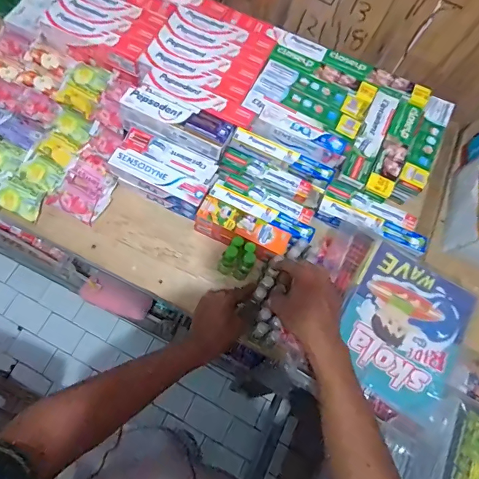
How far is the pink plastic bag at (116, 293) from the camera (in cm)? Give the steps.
Opposite edges: (85, 281), (147, 312)
True size ~ 19.6 cm
Size in pixels = sqrt((147 - 85)**2 + (312 - 281)**2) = 69 px
Focal length ~ 390 px
Depth = focal length * true size / size in pixels = 390 * 19.6 / 69 = 110.8 cm
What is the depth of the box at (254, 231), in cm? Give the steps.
Opposite edges: (198, 209), (285, 251)
True size ~ 17.0 cm
Size in pixels = sqrt((285 - 198)**2 + (251 - 209)**2) = 97 px
Depth = focal length * true size / size in pixels = 390 * 17.0 / 97 = 68.4 cm
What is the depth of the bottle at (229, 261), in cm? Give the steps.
Opposite edges: (235, 246), (222, 273)
True size ~ 5.2 cm
Size in pixels = sqrt((235 - 222)**2 + (273 - 246)**2) = 30 px
Depth = focal length * true size / size in pixels = 390 * 5.2 / 30 = 67.6 cm
